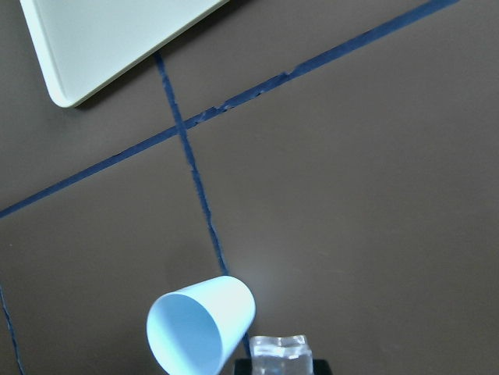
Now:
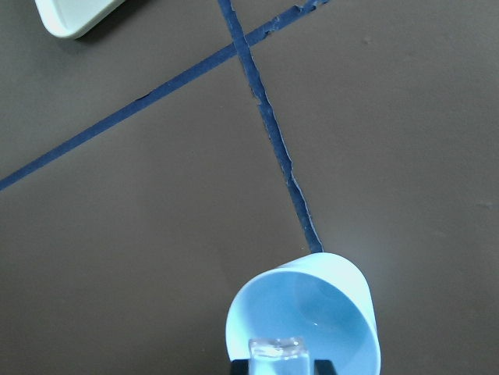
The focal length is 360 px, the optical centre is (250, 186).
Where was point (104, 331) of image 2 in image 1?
[90, 316]
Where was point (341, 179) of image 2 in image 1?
[240, 227]
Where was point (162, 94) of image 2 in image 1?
[130, 155]
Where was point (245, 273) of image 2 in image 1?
[181, 285]
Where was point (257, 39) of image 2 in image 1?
[191, 125]
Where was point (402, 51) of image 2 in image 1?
[277, 147]
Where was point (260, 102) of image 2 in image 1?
[192, 169]
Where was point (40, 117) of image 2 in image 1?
[48, 159]
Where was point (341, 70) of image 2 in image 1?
[242, 154]
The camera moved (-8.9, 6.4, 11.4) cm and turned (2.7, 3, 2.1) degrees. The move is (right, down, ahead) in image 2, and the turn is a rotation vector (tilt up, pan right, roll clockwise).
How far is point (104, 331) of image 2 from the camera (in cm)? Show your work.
Same point in image 1: (90, 316)
Lens distortion: small
With the camera's turn undone = (90, 316) rotated by (-2.7, -3, -2.1) degrees = (69, 346)
Disparity in x = 69 - 104 = -35 px
Pixels from centre = 69 - 250 = -181 px
Depth = (focal length * move right - pixels from centre * move ahead) / disparity = (360 * (-8.9) - (-181) * 11.4) / (-35) = (-3204 - (-2063.4)) / (-35) = -1140.6 / (-35) = 32.6 cm
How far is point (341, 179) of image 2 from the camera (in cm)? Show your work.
Same point in image 1: (240, 227)
Lens distortion: small
With the camera's turn undone = (240, 227) rotated by (-2.7, -3, -2.1) degrees = (223, 245)
Disparity in x = 223 - 341 = -118 px
Pixels from centre = 223 - 250 = -27 px
Depth = (focal length * move right - pixels from centre * move ahead) / disparity = (360 * (-8.9) - (-27) * 11.4) / (-118) = (-3204 - (-307.8)) / (-118) = -2896.2 / (-118) = 24.5 cm
